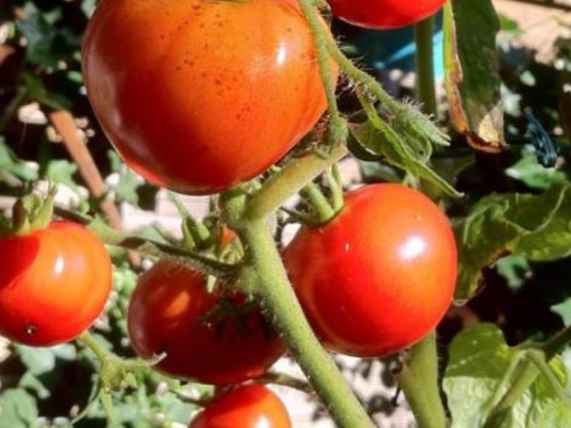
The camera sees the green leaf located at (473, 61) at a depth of 49 centimetres.
